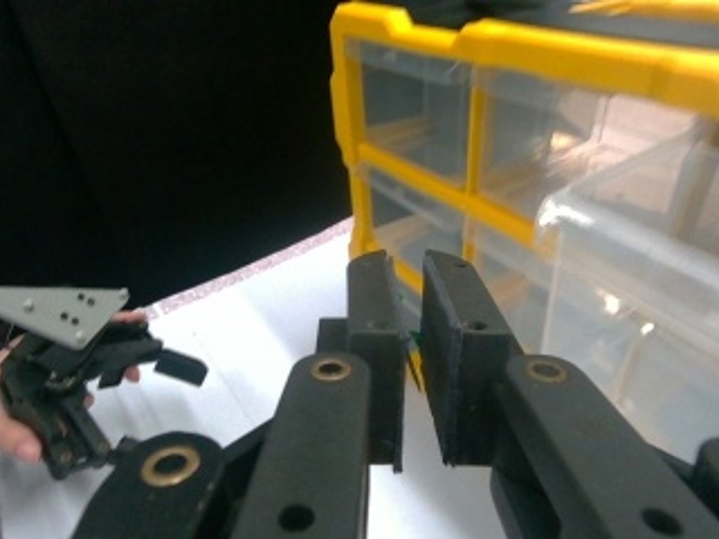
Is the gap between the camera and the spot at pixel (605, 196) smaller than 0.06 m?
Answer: no
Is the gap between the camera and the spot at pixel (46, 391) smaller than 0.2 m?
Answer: no
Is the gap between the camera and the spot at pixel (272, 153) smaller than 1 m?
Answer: no
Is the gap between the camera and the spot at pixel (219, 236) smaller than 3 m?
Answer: yes
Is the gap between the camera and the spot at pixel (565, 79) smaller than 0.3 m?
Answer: yes
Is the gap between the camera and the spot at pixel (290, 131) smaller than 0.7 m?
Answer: no
